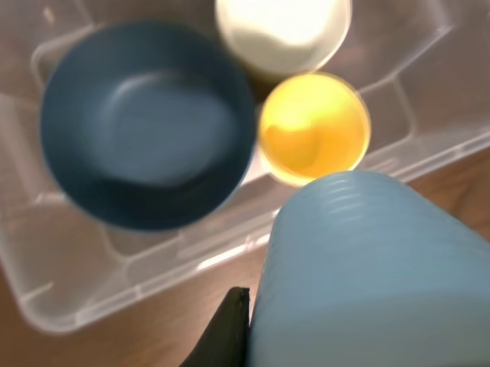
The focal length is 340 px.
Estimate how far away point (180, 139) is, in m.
0.323
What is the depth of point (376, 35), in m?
0.368
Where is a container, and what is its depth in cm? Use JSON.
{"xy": [431, 60], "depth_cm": 29.6}
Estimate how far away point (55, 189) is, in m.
0.264
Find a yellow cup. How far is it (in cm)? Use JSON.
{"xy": [314, 123], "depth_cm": 28.8}
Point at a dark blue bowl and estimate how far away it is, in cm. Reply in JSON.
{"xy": [147, 123], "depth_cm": 32.2}
